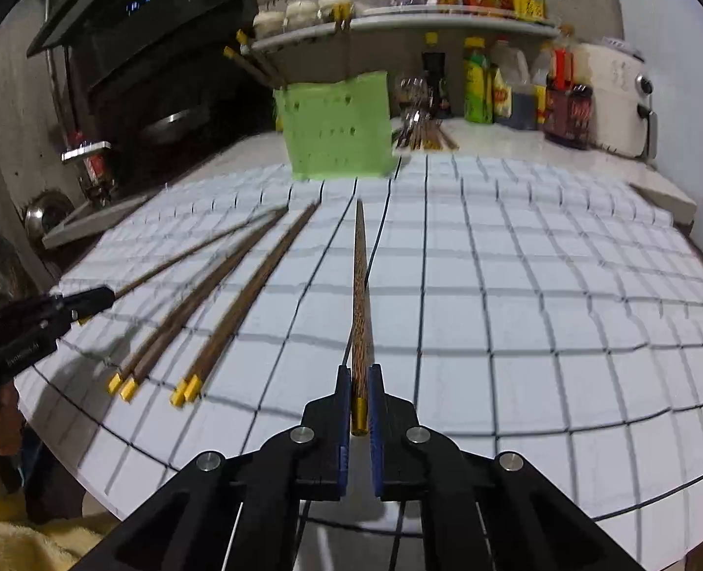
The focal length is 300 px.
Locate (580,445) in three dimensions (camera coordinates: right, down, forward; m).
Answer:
(0.108, 0.074, 0.097)

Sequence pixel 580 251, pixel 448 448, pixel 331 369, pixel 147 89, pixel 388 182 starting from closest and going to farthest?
pixel 448 448
pixel 331 369
pixel 580 251
pixel 388 182
pixel 147 89

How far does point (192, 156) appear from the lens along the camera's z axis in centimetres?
72.0

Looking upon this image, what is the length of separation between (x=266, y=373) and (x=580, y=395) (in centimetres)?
17.3

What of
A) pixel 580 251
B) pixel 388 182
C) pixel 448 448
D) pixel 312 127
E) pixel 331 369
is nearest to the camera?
pixel 448 448

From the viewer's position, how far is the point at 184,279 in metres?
0.252

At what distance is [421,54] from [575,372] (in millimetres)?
811

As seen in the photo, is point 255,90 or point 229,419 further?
point 255,90

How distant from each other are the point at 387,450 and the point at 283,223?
268 millimetres

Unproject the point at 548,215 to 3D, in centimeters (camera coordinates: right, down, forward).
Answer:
(20.0, -7.4, 25.4)

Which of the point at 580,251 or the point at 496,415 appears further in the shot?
the point at 580,251

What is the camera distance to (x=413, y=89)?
0.641 m

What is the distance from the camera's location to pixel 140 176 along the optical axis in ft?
2.490

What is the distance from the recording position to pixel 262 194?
35.6cm

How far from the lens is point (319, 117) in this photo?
0.332 metres

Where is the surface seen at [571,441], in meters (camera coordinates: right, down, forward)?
(0.104, 0.072, 0.100)

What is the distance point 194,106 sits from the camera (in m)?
0.792

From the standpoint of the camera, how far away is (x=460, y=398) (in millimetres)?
133

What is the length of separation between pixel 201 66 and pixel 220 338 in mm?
986

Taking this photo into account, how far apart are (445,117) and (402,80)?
150 millimetres

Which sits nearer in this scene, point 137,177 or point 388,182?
point 388,182

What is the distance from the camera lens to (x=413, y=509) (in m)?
0.096

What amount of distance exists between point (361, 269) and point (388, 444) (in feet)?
0.485
